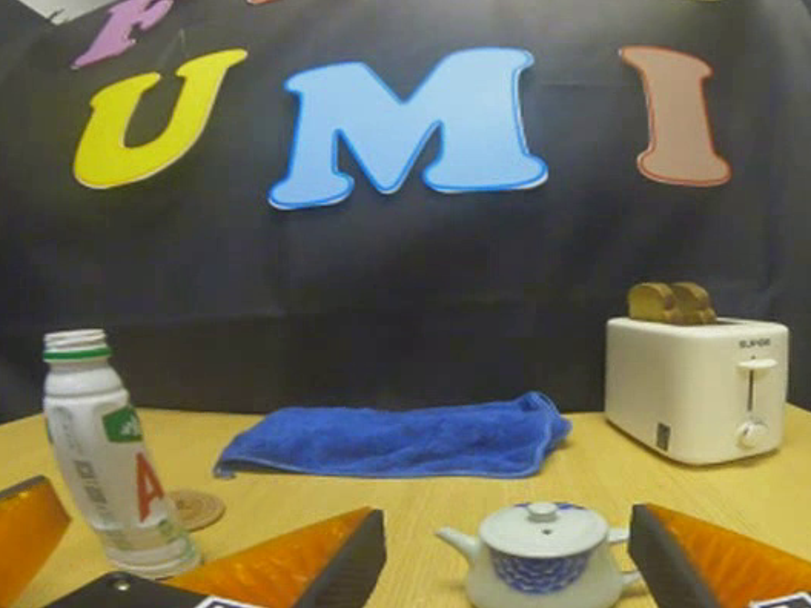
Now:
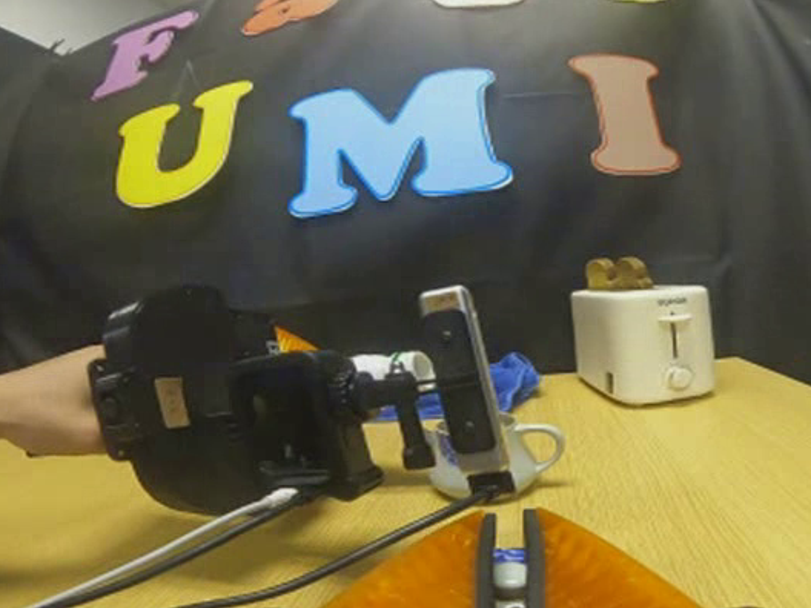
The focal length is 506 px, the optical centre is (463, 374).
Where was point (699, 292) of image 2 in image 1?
[781, 332]
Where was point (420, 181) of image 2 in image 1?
[432, 174]
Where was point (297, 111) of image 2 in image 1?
[293, 84]
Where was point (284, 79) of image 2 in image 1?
[285, 49]
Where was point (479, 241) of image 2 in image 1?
[497, 250]
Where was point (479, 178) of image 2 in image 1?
[506, 175]
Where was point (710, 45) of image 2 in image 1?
[764, 50]
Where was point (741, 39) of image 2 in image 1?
[797, 47]
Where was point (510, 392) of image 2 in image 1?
[540, 444]
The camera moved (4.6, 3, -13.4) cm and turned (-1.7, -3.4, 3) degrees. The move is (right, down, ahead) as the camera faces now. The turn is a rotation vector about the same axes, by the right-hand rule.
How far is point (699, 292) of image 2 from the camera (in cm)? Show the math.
In image 1: (781, 332)
Lens distortion: too large to triangulate
Depth ≈ 49.5 cm
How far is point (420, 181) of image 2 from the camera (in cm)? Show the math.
In image 1: (432, 174)
Lens distortion: too large to triangulate
Depth ≈ 70.4 cm
